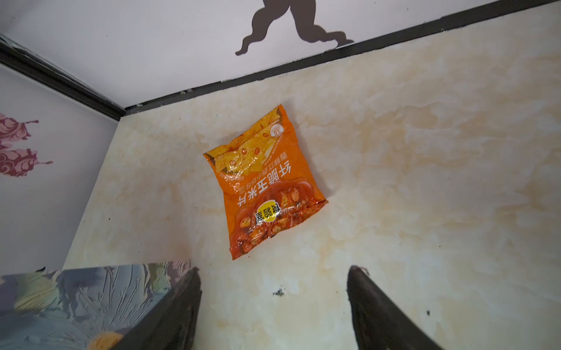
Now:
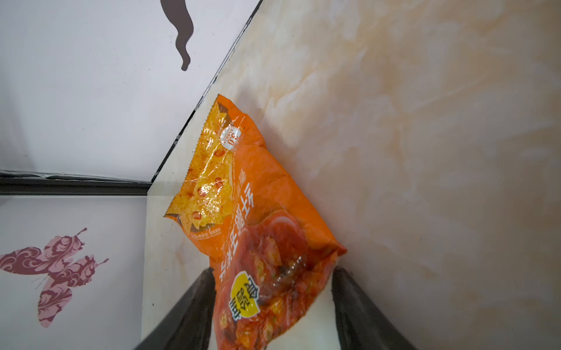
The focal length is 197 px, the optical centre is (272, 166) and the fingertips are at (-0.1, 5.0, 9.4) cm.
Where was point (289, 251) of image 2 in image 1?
[304, 196]
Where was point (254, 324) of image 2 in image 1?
[266, 226]
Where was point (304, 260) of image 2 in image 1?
[309, 201]
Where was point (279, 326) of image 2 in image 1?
[284, 227]
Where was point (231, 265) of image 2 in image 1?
[256, 197]
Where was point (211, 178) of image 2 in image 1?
[253, 146]
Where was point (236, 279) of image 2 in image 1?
[265, 203]
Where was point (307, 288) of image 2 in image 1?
[303, 214]
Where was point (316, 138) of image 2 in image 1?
[326, 155]
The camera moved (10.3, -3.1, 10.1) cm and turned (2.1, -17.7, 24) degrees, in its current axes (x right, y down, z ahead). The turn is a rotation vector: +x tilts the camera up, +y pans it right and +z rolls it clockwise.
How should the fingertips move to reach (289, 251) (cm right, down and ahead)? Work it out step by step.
Match in image 1: (304, 196)
Lens distortion: small
Without the rotation = (304, 196) rotated by (-2.1, 17.7, -24) degrees = (383, 176)
Shift in x = 383 - 289 = 94 px
Pixels from centre = 383 - 272 = 111 px
Depth = (focal length * move right - pixels from centre * move ahead) / shift = (197 * 10.3 - 111 * 10.1) / 94 = (2029.1 - 1121.1) / 94 = 908 / 94 = 9.7 cm
Right of the camera ~ 0.9 cm
Down from the camera ~ 4.0 cm
Offset = (right, down, depth) - fingertips = (0.9, 4.0, 9.7) - (-0.1, 5.0, 9.4) = (1.0, -1.0, 0.3) cm
Would closing now pinch that exact spot? maybe
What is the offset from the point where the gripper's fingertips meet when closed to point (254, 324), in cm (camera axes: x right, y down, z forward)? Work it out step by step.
Match in image 1: (266, 226)
Lens distortion: small
Without the rotation = (266, 226) rotated by (-2.1, 17.7, -24) degrees = (356, 221)
Shift in y = 221 - 324 = -103 px
Pixels from centre = 221 - 166 = 55 px
Depth = (focal length * move down - pixels from centre * move ahead) / shift = (197 * (-3.1) - 55 * 10.1) / (-103) = (-610.7 - 555.5) / (-103) = -1166.2 / (-103) = 11.3 cm
Right of the camera ~ -1.0 cm
Down from the camera ~ 8.5 cm
Offset = (right, down, depth) - fingertips = (-1.0, 8.5, 11.3) - (-0.1, 5.0, 9.4) = (-0.9, 3.5, 1.9) cm
Would closing now pinch that exact spot? no
